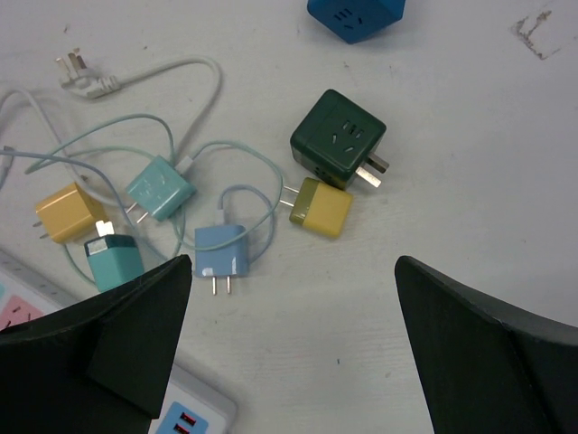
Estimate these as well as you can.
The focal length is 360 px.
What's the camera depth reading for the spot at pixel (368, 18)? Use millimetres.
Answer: 298 mm
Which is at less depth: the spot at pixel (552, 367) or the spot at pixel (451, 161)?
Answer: the spot at pixel (552, 367)
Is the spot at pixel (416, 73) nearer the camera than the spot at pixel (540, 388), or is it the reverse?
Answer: the spot at pixel (540, 388)
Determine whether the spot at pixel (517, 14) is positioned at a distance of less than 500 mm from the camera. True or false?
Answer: true
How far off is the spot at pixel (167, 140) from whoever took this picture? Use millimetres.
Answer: 338 mm
